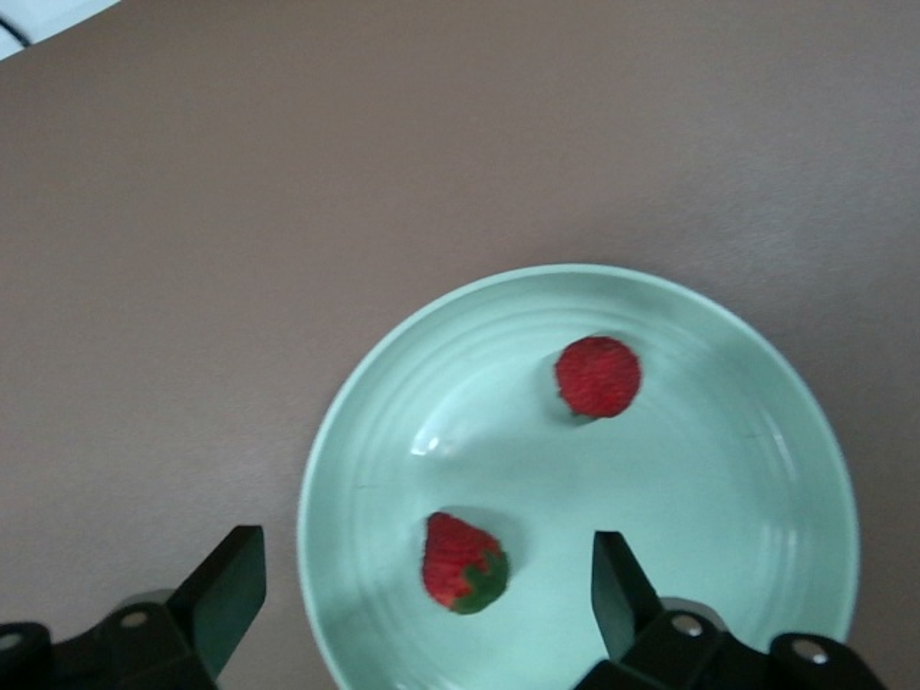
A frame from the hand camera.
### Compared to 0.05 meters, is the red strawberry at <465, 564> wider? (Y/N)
N

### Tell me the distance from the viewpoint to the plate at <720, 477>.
0.22 meters

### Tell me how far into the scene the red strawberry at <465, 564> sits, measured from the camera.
0.20 meters

